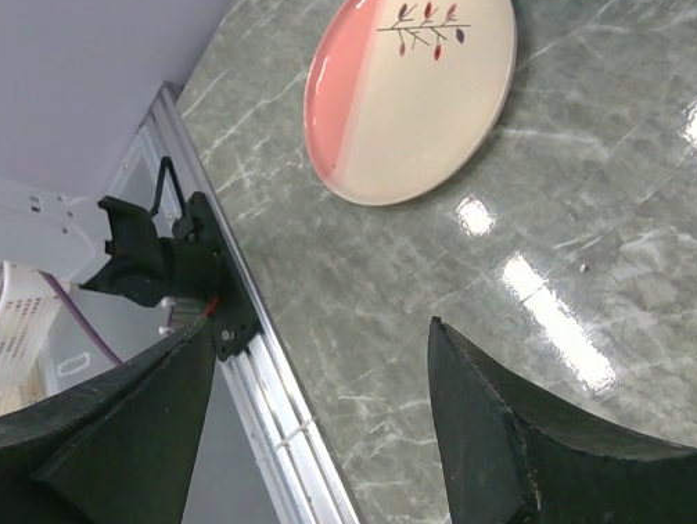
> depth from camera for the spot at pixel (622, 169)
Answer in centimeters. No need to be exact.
The depth is 33 cm.
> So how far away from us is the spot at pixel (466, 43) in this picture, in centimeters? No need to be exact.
The spot at pixel (466, 43) sits about 40 cm away.
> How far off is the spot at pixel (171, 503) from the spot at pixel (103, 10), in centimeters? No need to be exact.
About 67 cm apart.
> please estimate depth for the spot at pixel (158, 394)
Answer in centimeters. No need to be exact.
11 cm or so.
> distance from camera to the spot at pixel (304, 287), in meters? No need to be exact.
Approximately 0.51 m.
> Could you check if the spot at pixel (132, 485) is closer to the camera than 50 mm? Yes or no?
no
